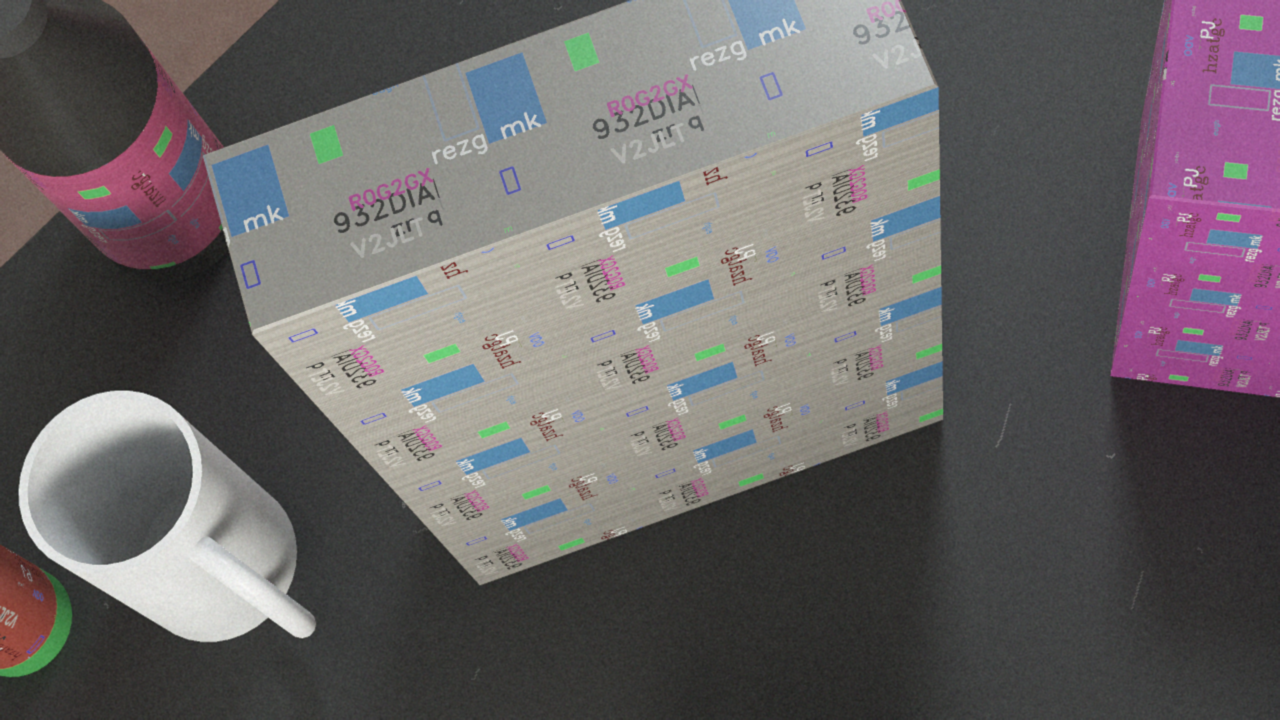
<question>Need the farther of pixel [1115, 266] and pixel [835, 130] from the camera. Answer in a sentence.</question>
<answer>From the camera's viewpoint, the farther of pixel [1115, 266] and pixel [835, 130] is pixel [1115, 266].</answer>
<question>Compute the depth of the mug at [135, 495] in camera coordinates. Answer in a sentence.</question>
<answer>From the viewpoint of this photo, the mug at [135, 495] is 0.804 m away.</answer>
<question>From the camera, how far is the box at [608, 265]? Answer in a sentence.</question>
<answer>The box at [608, 265] is at a depth of 0.575 m.</answer>
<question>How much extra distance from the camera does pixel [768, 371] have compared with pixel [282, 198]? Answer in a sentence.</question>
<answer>Behind pixel [282, 198], at a greater camera distance, sits pixel [768, 371], by 0.137 m.</answer>
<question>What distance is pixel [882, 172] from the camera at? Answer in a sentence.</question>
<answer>The camera is separated from pixel [882, 172] by 0.576 m.</answer>
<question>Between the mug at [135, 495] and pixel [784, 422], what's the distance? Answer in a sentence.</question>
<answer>The vector from the mug at [135, 495] to pixel [784, 422] has a length of 0.253 m.</answer>
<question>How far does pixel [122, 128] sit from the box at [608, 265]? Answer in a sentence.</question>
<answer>The real-world distance between the box at [608, 265] and pixel [122, 128] is approximately 0.262 m.</answer>
